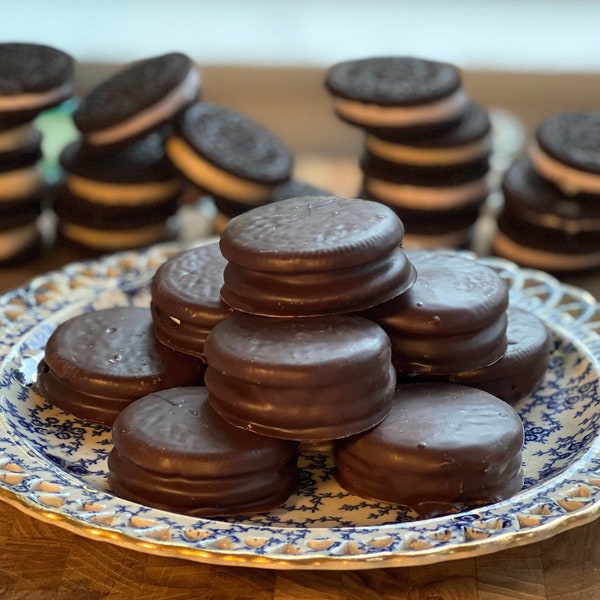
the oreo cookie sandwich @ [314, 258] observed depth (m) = 0.382
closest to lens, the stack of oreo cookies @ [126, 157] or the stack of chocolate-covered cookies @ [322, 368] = stack of chocolate-covered cookies
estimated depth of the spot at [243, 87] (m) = 0.812
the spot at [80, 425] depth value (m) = 0.425
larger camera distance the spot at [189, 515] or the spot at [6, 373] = spot at [6, 373]
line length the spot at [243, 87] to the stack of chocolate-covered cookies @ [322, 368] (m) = 0.461
